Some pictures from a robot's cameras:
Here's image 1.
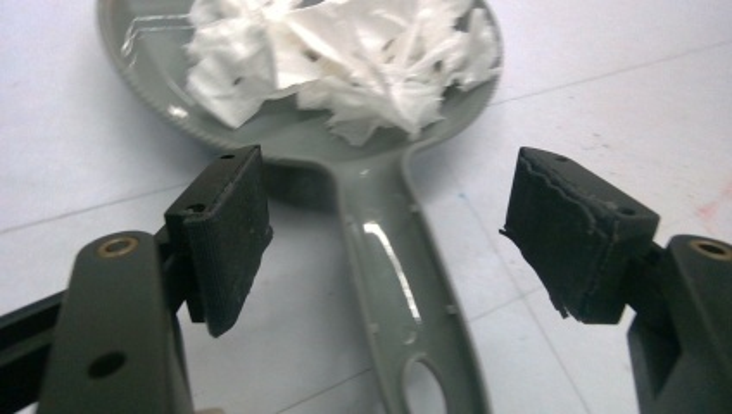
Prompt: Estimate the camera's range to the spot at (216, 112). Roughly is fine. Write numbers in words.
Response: Fifteen centimetres.

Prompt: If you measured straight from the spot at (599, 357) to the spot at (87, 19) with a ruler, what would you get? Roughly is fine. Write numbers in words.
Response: Twenty-seven centimetres.

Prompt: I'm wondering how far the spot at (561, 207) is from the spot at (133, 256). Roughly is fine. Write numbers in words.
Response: Nine centimetres.

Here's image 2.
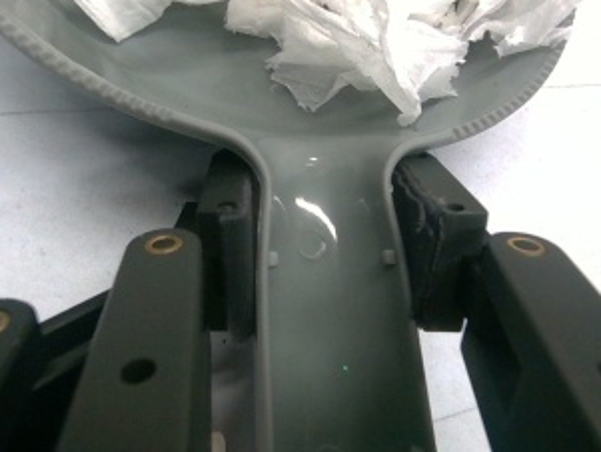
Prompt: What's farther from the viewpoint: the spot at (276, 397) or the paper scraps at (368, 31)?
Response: The paper scraps at (368, 31).

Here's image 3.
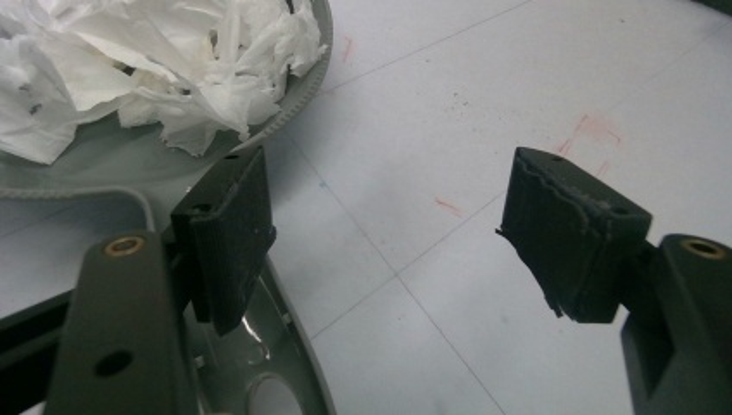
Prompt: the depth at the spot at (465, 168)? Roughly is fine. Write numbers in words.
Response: Seventeen centimetres.

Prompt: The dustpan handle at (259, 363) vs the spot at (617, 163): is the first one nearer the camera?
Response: Yes.

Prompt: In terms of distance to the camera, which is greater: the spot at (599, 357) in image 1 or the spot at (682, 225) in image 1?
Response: The spot at (682, 225) in image 1.

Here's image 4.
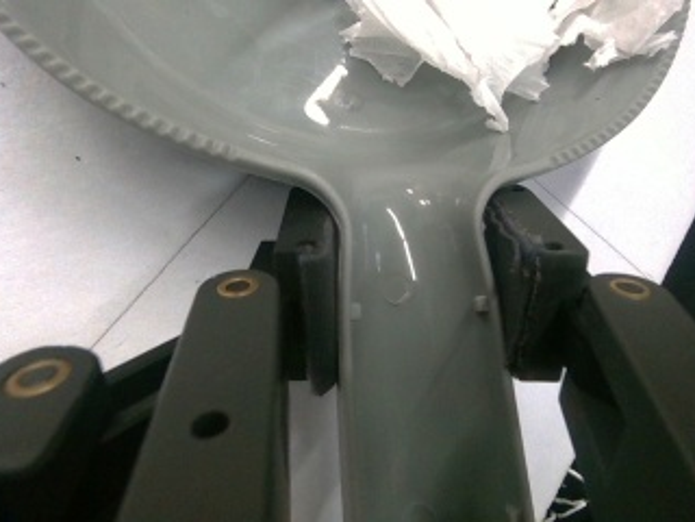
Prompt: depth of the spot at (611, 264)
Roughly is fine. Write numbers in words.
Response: Twelve centimetres.

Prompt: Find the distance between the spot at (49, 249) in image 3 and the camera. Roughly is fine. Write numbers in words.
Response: Thirteen centimetres.

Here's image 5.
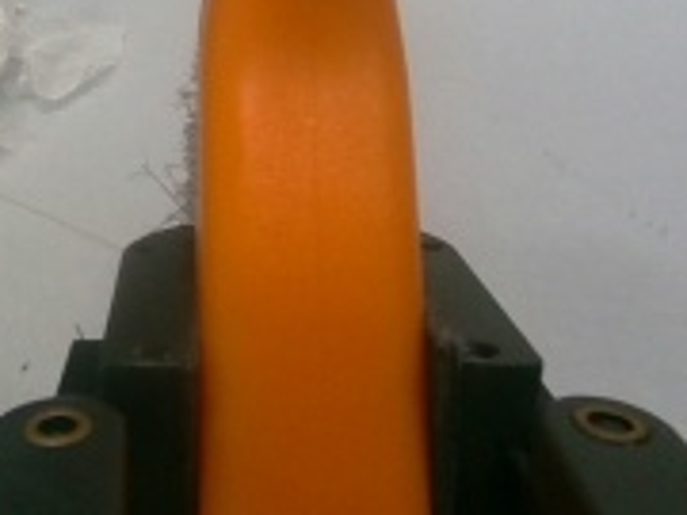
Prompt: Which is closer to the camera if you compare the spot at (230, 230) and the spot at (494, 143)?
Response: The spot at (230, 230).

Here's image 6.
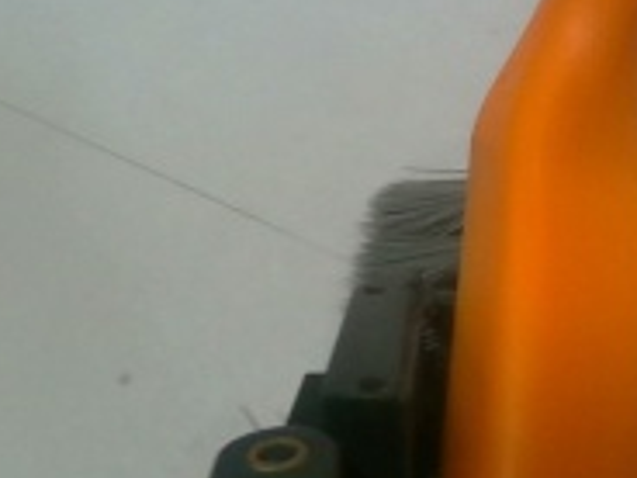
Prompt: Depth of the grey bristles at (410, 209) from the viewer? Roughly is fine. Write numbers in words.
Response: Sixteen centimetres.

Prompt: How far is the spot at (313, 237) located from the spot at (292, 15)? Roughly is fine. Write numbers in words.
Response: Seven centimetres.

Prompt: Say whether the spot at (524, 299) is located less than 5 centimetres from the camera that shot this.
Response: No.

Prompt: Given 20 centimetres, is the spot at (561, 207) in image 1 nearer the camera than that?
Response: Yes.

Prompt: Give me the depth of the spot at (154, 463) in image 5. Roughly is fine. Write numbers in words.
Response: Eight centimetres.

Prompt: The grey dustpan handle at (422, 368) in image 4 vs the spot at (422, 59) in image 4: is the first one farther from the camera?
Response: No.

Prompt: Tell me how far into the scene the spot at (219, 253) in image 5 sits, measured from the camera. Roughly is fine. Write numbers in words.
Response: Eight centimetres.

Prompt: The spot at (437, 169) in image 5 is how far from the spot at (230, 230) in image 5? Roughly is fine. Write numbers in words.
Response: Eighteen centimetres.

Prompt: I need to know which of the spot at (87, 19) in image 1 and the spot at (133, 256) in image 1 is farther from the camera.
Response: The spot at (87, 19) in image 1.

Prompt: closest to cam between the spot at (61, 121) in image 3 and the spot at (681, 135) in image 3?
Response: The spot at (61, 121) in image 3.

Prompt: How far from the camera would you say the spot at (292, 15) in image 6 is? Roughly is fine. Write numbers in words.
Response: Twenty-one centimetres.

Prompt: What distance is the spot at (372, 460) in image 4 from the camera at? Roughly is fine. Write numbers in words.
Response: Seven centimetres.

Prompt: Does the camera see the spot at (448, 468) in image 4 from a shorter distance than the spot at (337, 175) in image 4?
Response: Yes.

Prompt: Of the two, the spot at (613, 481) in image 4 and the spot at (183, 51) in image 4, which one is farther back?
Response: The spot at (183, 51) in image 4.

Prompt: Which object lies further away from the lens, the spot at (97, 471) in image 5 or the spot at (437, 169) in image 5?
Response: The spot at (437, 169) in image 5.

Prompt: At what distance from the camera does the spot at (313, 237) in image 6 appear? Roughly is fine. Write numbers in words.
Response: Seventeen centimetres.

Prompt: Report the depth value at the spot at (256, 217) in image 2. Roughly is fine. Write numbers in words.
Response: Nine centimetres.

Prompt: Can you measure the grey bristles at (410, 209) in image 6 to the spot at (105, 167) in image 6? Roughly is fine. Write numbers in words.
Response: Ten centimetres.

